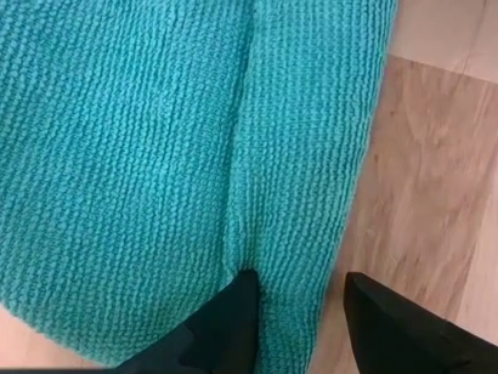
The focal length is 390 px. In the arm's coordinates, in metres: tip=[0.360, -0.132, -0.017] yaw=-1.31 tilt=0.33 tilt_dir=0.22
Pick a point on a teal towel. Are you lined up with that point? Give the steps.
Teal towel: at (119, 139)
Where the gripper would land: (298, 289)
Error right in the image ≈ -0.047 m
Error up in the image ≈ 0.041 m
Image right, in the arm's axes = (cos(yaw), sin(yaw)) = (cos(-1.31), sin(-1.31)) = (0.258, -0.966)
Image up, in the arm's axes = (-sin(yaw), cos(yaw)) = (0.966, 0.258)
Move = error right × image right + error up × image up = -0.047 × (0.258, -0.966) + 0.041 × (0.966, 0.258) = (0.027, 0.056) m
New position = tip + move = (0.360, -0.132) + (0.027, 0.056) = (0.387, -0.076) m
Length of the move = √(0.027² + 0.056²) = 0.062 m
Lined up (within 0.02 m)? 0.062 ≥ 0.02, so no
